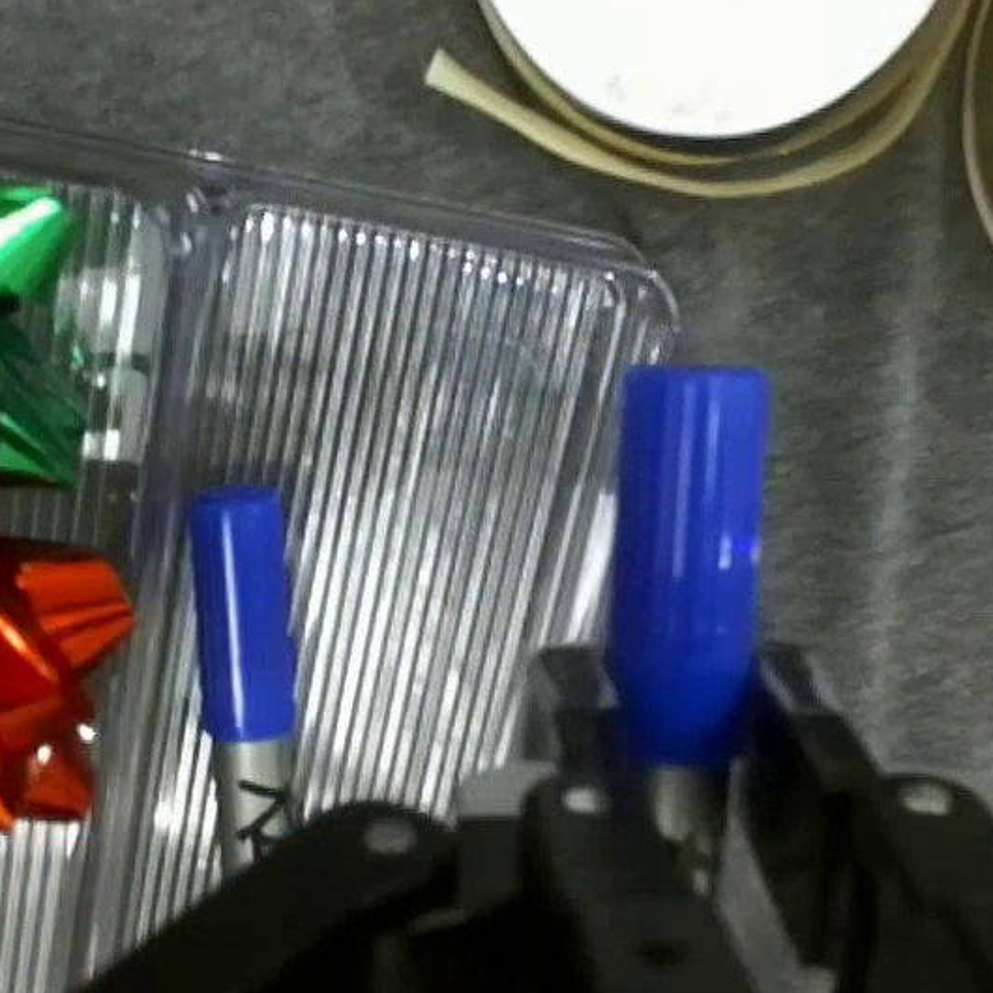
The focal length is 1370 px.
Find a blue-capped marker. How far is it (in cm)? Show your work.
Location: (690, 564)
Edge pixels: (609, 617), (755, 627)
Size in pixels = sqrt((755 - 609)^2 + (627 - 617)^2) = 146 px
True size: about 1.7 cm
Depth = focal length * true size / size in pixels = 1370 * 1.7 / 146 = 16.0 cm
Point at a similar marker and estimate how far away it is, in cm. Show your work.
Location: (244, 613)
Edge pixels: (198, 681), (297, 674)
Size in pixels = sqrt((297 - 198)^2 + (681 - 674)^2) = 99 px
True size: about 1.8 cm
Depth = focal length * true size / size in pixels = 1370 * 1.8 / 99 = 24.9 cm
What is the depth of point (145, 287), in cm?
23.5
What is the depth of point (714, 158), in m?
0.233
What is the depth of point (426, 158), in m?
0.235
